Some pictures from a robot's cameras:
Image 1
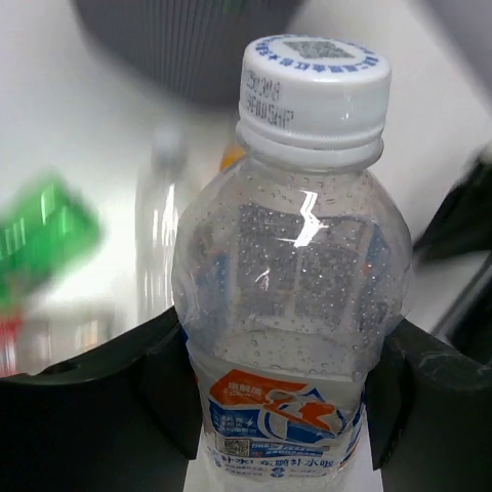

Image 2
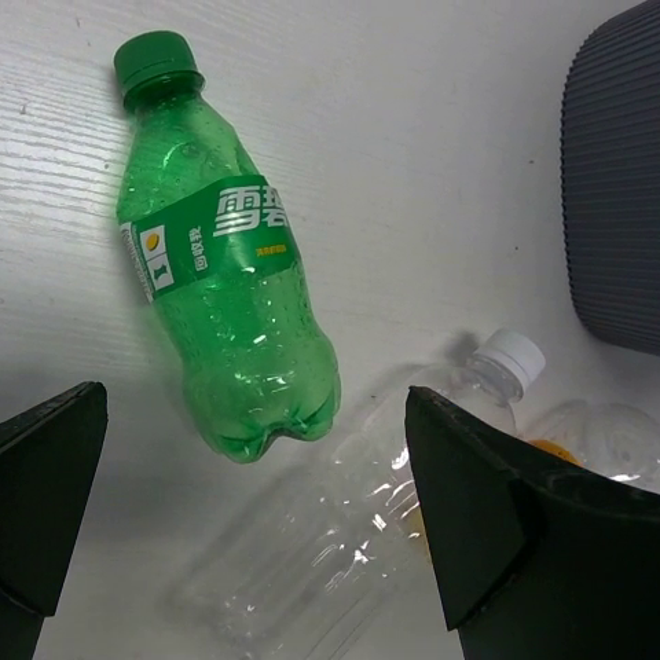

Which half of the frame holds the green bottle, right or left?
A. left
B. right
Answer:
A.
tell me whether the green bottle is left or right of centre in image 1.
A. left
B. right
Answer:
A.
